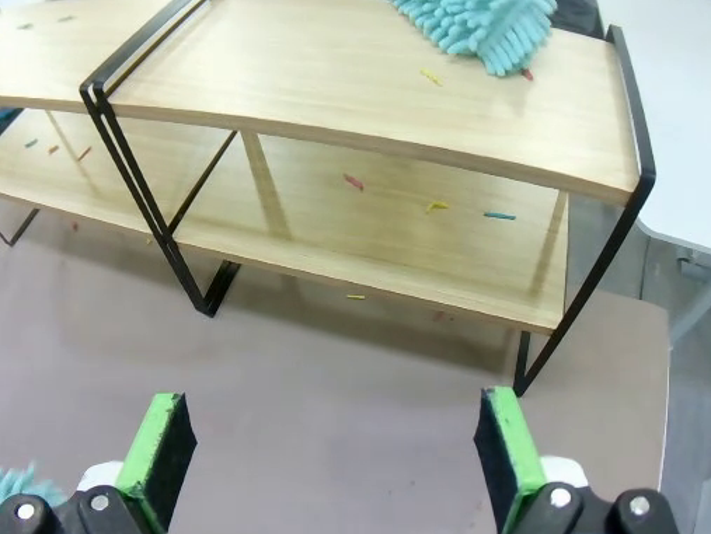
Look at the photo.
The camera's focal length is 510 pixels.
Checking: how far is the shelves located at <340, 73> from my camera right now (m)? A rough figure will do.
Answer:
0.36 m.
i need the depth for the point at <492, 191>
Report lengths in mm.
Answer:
525 mm.
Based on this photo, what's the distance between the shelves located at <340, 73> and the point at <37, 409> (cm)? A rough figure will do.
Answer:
57 cm.
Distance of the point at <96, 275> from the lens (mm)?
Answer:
679 mm.
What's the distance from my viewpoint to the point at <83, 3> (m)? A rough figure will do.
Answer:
0.49 m.
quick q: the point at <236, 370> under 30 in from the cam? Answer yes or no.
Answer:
Yes.
